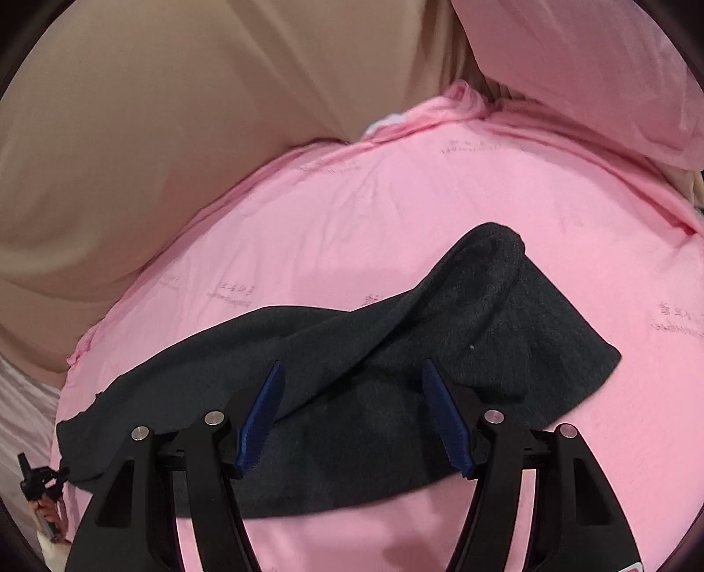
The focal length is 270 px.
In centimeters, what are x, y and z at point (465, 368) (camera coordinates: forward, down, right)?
(13.7, 3.9, 6.0)

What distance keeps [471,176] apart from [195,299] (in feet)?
1.26

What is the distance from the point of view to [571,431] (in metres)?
0.06

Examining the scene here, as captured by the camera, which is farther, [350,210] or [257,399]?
[350,210]

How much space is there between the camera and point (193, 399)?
0.676 ft

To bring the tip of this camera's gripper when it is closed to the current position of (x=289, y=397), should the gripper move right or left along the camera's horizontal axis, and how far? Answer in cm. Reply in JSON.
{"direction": "left", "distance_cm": 4.6}

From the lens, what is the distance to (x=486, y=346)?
0.14m

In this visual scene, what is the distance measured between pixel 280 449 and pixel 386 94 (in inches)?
17.40

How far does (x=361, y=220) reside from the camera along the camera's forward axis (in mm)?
276

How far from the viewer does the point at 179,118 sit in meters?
0.26

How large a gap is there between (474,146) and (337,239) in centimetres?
19.8

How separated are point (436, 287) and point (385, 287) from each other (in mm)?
59

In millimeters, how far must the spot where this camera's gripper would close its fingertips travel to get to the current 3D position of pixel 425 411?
48

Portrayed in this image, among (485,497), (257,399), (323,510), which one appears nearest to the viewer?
(485,497)

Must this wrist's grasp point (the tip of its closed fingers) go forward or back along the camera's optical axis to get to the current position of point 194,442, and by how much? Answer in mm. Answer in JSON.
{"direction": "back", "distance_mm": 68}

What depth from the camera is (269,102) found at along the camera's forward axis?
0.31 m

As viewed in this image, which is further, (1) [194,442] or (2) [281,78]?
(2) [281,78]

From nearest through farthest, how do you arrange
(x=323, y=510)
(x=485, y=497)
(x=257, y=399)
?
(x=485, y=497)
(x=257, y=399)
(x=323, y=510)

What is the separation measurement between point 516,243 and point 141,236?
57.1 cm

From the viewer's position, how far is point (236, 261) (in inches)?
13.53

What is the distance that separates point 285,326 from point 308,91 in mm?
333

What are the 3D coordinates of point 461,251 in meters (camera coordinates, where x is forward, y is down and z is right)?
(0.160, -0.029, 0.066)

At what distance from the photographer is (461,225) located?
211 mm

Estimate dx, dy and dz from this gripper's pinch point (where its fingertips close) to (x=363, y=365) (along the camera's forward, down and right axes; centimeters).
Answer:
(3.7, 0.5, 0.4)

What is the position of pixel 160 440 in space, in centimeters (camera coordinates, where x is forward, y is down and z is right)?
(6.4, 4.7, -6.4)

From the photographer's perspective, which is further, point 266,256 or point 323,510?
point 266,256

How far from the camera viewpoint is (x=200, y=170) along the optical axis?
356 mm
